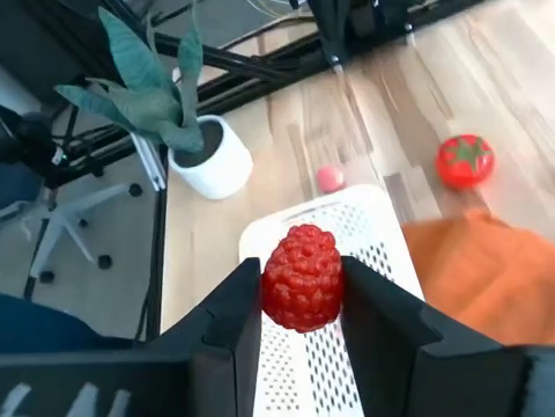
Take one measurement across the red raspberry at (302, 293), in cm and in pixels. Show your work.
True size ≈ 2.8 cm
Edge pixels: (302, 225), (302, 333)
Size in the image = 333 - 225 = 108 px
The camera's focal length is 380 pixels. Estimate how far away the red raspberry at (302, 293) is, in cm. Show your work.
Depth = focal length · true size / size in the image = 380 · 2.8 / 108 = 9.9 cm
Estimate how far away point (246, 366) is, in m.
0.07
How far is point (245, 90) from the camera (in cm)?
60.5
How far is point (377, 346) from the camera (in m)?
0.07
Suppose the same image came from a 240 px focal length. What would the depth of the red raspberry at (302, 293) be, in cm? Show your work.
Depth = focal length · true size / size in the image = 240 · 2.8 / 108 = 6.2 cm
